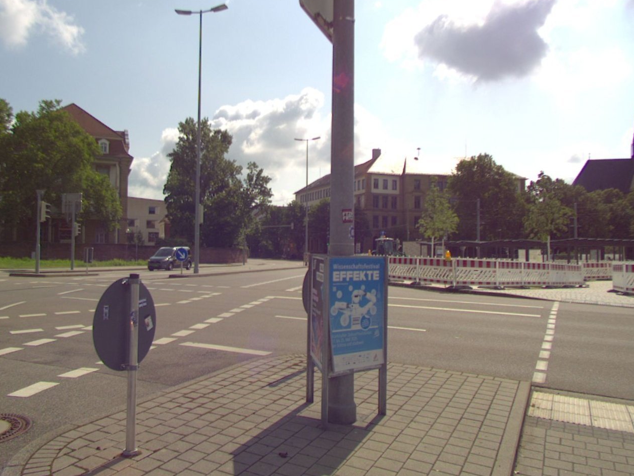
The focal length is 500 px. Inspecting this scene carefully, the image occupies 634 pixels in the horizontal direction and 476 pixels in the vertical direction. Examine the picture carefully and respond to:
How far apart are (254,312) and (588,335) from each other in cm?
622

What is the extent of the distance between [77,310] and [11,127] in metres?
58.3

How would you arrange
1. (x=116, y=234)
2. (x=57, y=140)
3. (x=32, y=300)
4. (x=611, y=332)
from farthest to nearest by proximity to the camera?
1. (x=116, y=234)
2. (x=57, y=140)
3. (x=32, y=300)
4. (x=611, y=332)

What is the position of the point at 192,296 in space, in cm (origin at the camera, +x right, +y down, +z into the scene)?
(-360, 163, 1424)

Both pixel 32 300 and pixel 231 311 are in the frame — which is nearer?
pixel 231 311

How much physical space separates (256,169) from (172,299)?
66.2 m

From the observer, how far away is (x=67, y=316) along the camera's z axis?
9848mm

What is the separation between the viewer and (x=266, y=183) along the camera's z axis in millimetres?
78461

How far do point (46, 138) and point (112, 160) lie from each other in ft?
63.9

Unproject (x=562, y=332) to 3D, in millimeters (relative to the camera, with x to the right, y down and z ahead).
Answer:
(4142, 1565, 9205)

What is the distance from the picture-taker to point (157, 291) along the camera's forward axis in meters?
15.4

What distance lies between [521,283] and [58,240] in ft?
218

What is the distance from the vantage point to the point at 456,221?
36.5 m

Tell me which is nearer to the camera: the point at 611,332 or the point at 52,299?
the point at 611,332

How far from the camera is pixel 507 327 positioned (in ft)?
32.1

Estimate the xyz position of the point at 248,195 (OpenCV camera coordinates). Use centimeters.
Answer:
(-1095, -646, 7832)

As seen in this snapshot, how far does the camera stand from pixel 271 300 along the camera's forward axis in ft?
43.7

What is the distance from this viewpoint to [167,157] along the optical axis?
76.8 metres

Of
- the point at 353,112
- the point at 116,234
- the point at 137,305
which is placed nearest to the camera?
the point at 353,112

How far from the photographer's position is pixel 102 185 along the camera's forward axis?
2360 inches

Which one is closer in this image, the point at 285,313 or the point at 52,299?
the point at 285,313

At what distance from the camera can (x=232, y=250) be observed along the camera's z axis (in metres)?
77.1

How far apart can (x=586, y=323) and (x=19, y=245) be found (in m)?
61.1
